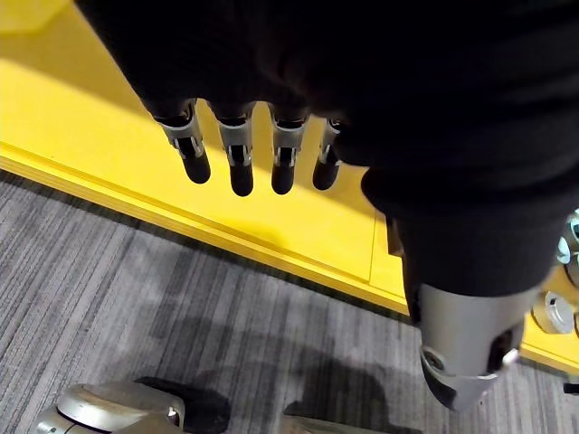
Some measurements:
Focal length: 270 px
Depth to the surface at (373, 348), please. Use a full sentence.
The distance between the lens and the surface at (373, 348) is 63.1 cm.
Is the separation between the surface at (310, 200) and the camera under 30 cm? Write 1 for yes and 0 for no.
0
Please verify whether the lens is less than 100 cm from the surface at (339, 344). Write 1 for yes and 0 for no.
1
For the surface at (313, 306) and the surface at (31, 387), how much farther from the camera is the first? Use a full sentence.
Taking the surface at (31, 387) as the reference, the surface at (313, 306) is farther away by 20.1 cm.
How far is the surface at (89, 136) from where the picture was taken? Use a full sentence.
The surface at (89, 136) sits 35.9 cm from the camera.
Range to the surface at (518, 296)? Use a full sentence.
The camera is separated from the surface at (518, 296) by 7.8 cm.
